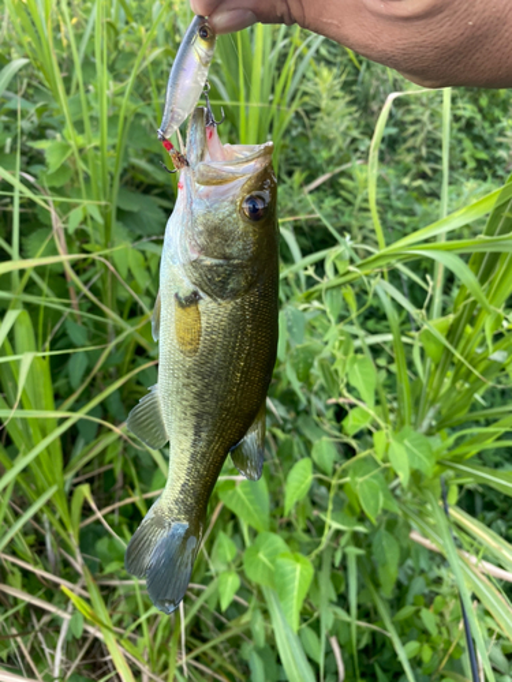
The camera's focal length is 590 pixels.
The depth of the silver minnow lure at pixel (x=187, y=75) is 33.5 cm.
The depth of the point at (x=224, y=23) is 36.3 cm.
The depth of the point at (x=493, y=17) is 37.2 cm.
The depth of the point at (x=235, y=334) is 36.6 cm.
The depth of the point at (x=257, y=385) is 37.3 cm.
